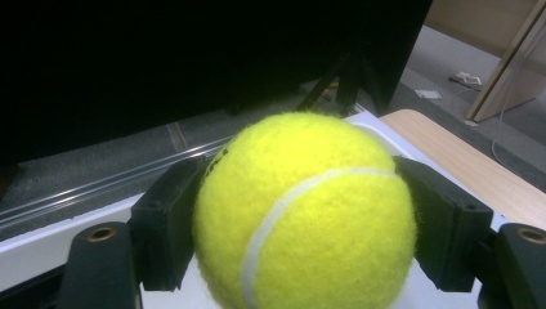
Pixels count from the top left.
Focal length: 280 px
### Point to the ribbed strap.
Ribbed strap not found.

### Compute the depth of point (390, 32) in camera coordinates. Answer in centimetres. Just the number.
113.3

